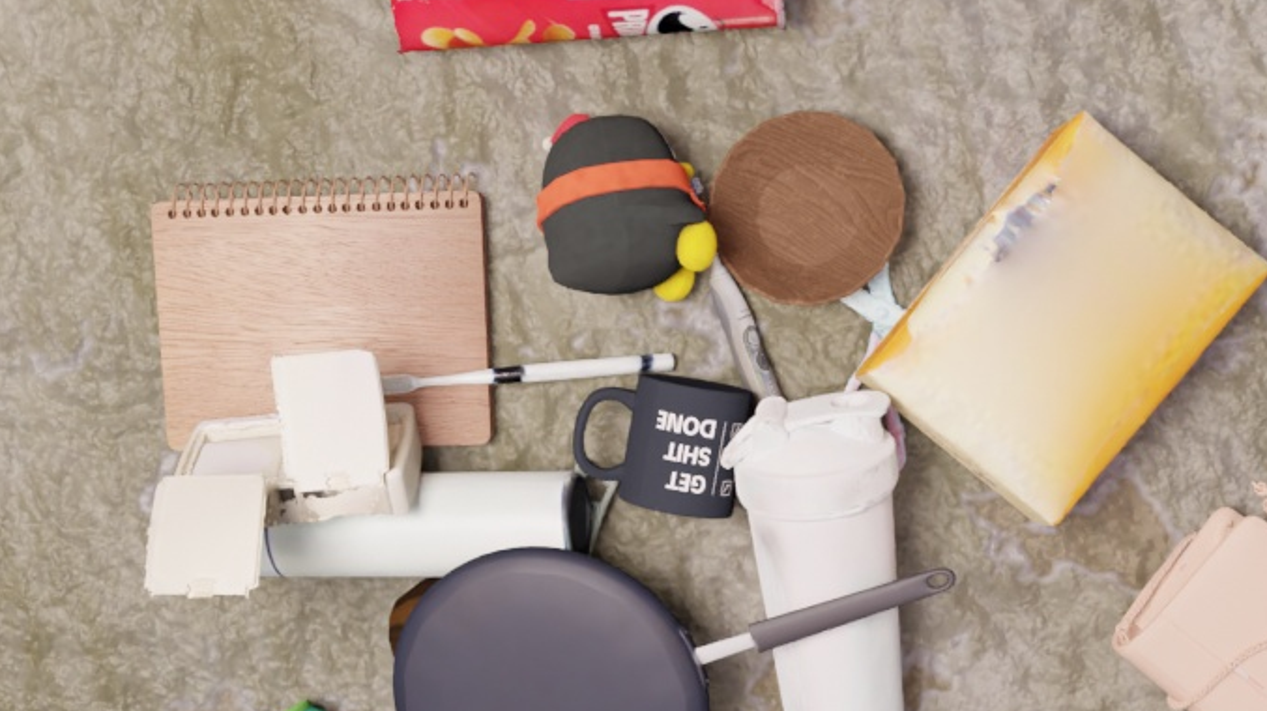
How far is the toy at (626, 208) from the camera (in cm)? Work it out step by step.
Edge pixels: (626, 115), (626, 294)
Actual size ≈ 10.7 cm
Size in pixels = 294 - 115 = 179 px
Focal length ≈ 1720 px
Distance = focal length * actual size / size in pixels = 1720 * 10.7 / 179 = 102.8 cm
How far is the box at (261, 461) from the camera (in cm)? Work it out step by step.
Edge pixels: (145, 563), (417, 424)
Actual size ≈ 17.5 cm
Size in pixels = sqrt((417 - 145)^2 + (563 - 424)^2) = 305 px
Distance = focal length * actual size / size in pixels = 1720 * 17.5 / 305 = 98.7 cm
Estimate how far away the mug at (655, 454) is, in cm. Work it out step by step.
Edge pixels: (571, 440), (732, 477)
Actual size ≈ 10.1 cm
Size in pixels = sqrt((732 - 571)^2 + (477 - 440)^2) = 165 px
Distance = focal length * actual size / size in pixels = 1720 * 10.1 / 165 = 105.3 cm
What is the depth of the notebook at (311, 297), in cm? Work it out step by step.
Edge pixels: (155, 312), (489, 312)
Actual size ≈ 21.2 cm
Size in pixels = 489 - 155 = 334 px
Distance = focal length * actual size / size in pixels = 1720 * 21.2 / 334 = 109.2 cm
